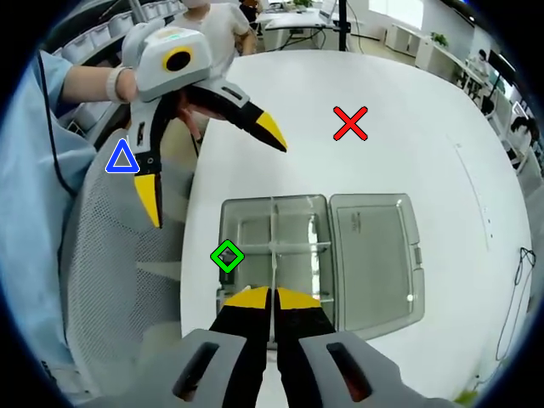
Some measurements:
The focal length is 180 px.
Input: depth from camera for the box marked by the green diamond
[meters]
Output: roughly 0.183 meters
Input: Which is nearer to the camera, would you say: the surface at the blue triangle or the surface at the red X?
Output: the surface at the blue triangle
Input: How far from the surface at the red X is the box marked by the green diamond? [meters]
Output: roughly 0.295 meters
